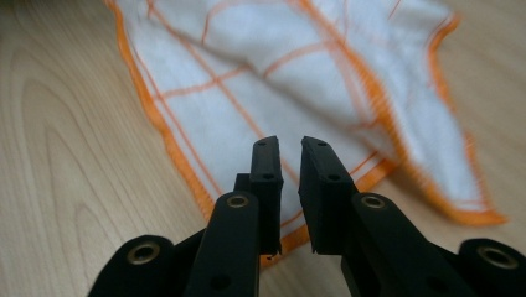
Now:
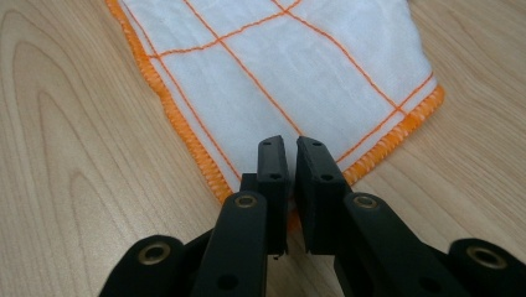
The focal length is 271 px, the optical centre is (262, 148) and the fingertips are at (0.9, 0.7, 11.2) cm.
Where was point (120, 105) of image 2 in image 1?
[123, 142]
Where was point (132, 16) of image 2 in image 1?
[138, 58]
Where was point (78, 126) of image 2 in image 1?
[83, 161]
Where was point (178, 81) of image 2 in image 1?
[177, 119]
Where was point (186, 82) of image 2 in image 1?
[185, 121]
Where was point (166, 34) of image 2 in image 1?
[168, 74]
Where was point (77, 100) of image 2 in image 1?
[82, 137]
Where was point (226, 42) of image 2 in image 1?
[222, 83]
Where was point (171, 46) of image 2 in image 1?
[173, 86]
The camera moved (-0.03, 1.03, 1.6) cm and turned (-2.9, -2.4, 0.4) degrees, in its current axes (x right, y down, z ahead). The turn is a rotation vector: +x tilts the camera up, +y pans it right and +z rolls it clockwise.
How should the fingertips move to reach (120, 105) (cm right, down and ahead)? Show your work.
Same point in image 1: (123, 142)
Lens distortion: small
Corrected for the turn = (123, 142) rotated by (2.9, 2.4, -0.4) degrees = (137, 129)
Parallax in y = 129 - 105 = 24 px
Pixels from centre = 129 - 148 = -19 px
Depth = (focal length * move down - pixels from centre * move ahead) / parallax = (271 * 1.03 - (-19) * 1.6) / 24 = (279.13 - (-30.4)) / 24 = 309.53 / 24 = 12.9 cm
Right of the camera = (x - centre x) * depth / focal length = (120 - 262) * 12.9 / 271 = -6.8 cm
Down from the camera = (y - centre y) * depth / focal length = (105 - 148) * 12.9 / 271 = -2.0 cm
From the fingertips = (right, down, depth) - fingertips = (-6.8, -2.0, 12.9) - (0.9, 0.7, 11.2) = (-7.7, -2.7, 1.7) cm
Between the fingers? no
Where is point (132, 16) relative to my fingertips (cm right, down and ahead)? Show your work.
Same point in image 1: (138, 58)
Lens distortion: small
Corrected for the turn = (138, 58) rotated by (2.9, 2.4, -0.4) degrees = (149, 45)
Parallax in y = 45 - 16 = 29 px
Pixels from centre = 45 - 148 = -103 px
Depth = (focal length * move down - pixels from centre * move ahead) / parallax = (271 * 1.03 - (-103) * 1.6) / 29 = (279.13 - (-164.8)) / 29 = 443.93 / 29 = 15.3 cm
Right of the camera ~ -7.5 cm
Down from the camera ~ -7.5 cm
From the fingertips = (right, down, depth) - fingertips = (-7.5, -7.5, 15.3) - (0.9, 0.7, 11.2) = (-8.4, -8.2, 4.1) cm
Between the fingers? no
